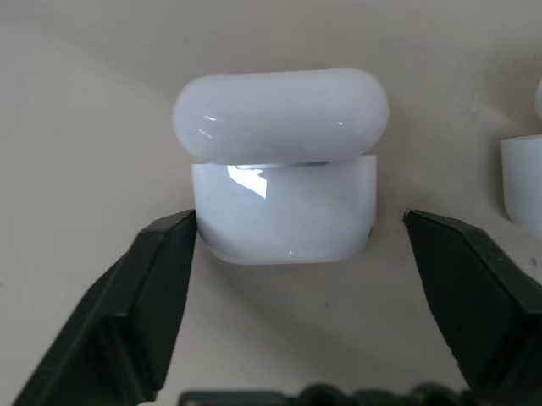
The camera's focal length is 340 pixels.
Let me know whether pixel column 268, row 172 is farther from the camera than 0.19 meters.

No.

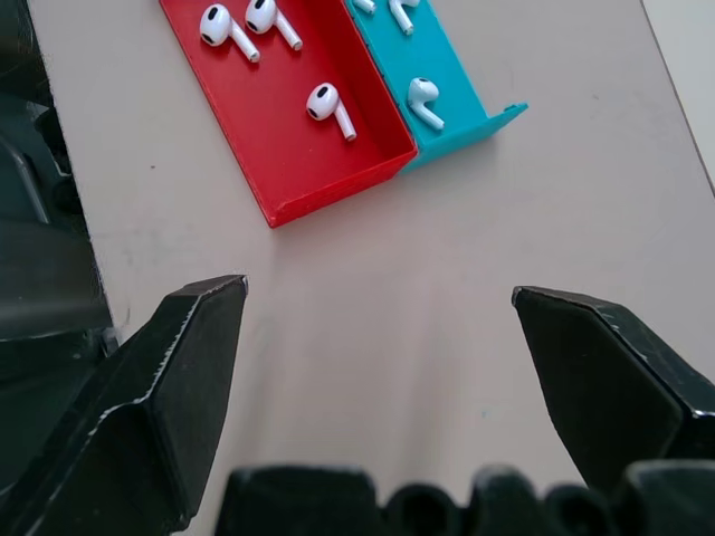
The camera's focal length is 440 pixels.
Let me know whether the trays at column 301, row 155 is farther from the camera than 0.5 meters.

No.

